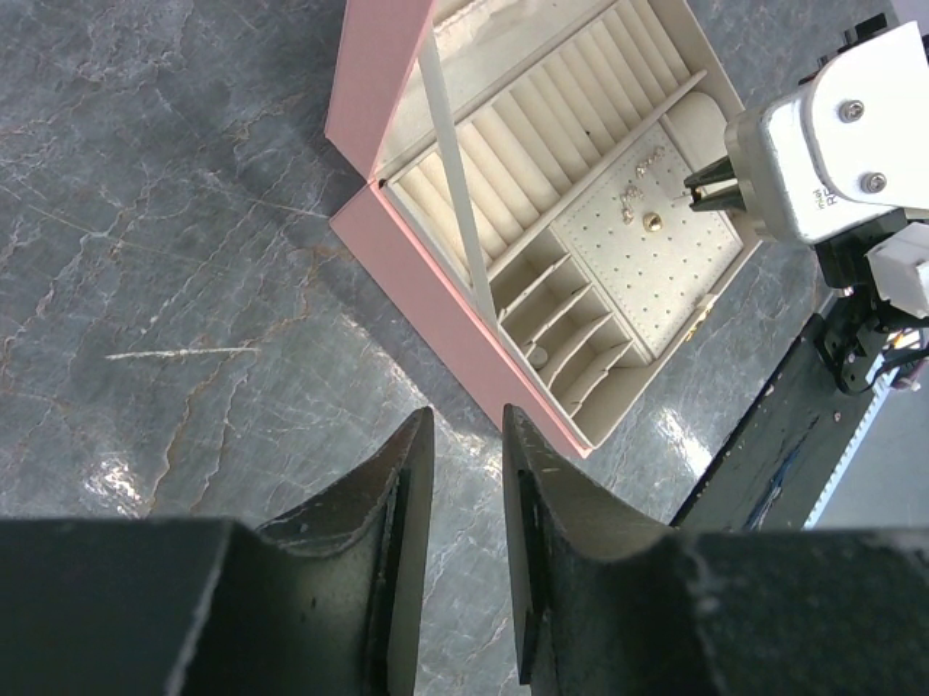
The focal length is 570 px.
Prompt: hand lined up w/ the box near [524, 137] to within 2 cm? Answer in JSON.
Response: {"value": false}

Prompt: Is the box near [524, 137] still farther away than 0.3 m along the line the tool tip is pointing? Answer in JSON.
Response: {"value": false}

